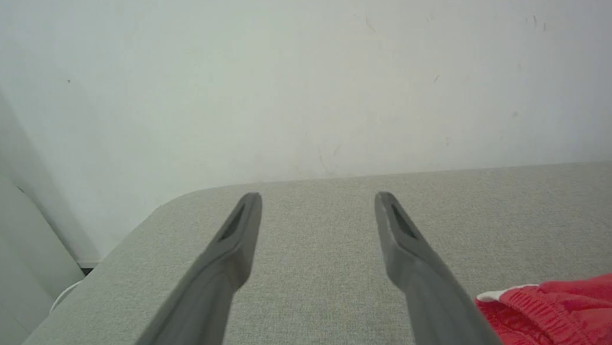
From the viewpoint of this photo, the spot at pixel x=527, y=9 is 17.5 inches away.
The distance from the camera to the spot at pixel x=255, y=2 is 20.6 inches.
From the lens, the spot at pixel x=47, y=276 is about 32.2 inches away.
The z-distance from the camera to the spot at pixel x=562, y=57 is 18.3 inches.
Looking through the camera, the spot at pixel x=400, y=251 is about 3.1 inches away.
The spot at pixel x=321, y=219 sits 14.4 inches from the camera.
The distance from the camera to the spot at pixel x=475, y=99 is 20.7 inches.
